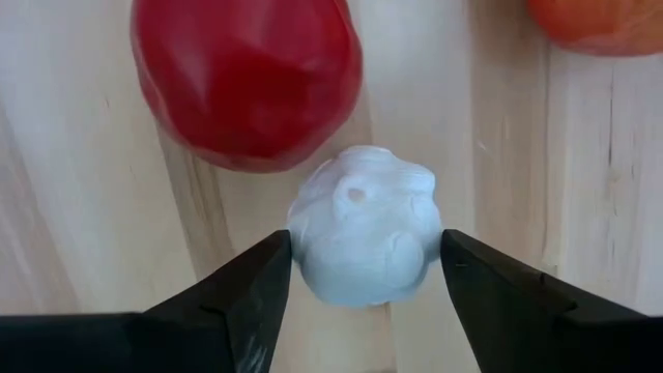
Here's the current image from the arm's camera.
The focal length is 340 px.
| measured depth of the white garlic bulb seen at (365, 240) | 9.9 centimetres |
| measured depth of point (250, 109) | 8.4 centimetres |
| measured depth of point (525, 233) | 16.1 centimetres |
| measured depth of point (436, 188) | 15.2 centimetres |
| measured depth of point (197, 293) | 6.5 centimetres |
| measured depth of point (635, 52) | 10.9 centimetres |
